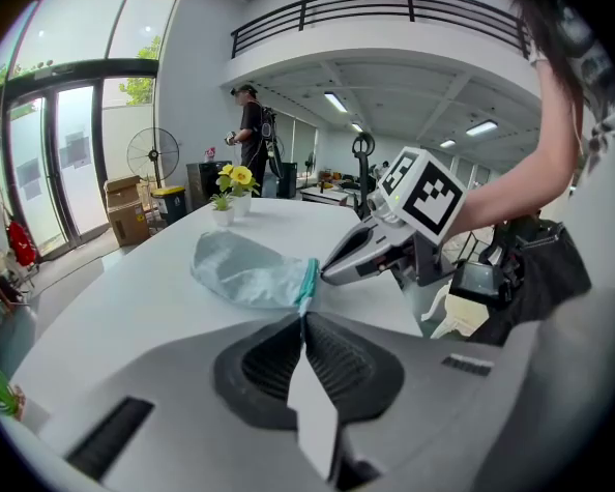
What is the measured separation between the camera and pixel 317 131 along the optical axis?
451.1cm

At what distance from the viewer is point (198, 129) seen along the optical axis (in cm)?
190.5

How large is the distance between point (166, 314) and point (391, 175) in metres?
0.341

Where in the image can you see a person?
(247, 129)

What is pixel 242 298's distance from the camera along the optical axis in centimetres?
18.6

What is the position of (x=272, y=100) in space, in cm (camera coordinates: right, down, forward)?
(-81.8, -352.1, 285.9)

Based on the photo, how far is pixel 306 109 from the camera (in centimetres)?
381.0

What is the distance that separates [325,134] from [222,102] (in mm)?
3725

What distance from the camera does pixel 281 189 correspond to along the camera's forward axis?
4.069 metres

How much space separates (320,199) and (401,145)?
490.7 centimetres

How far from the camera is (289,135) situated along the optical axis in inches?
153.36

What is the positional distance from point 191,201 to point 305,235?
9.032 feet

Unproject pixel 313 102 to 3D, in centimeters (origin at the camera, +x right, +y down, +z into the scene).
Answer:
(18.6, -381.5, 320.4)

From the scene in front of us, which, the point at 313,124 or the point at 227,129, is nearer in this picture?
the point at 227,129

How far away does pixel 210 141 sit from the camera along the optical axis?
7.141ft

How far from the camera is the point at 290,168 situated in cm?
385.4

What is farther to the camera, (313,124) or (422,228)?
(313,124)
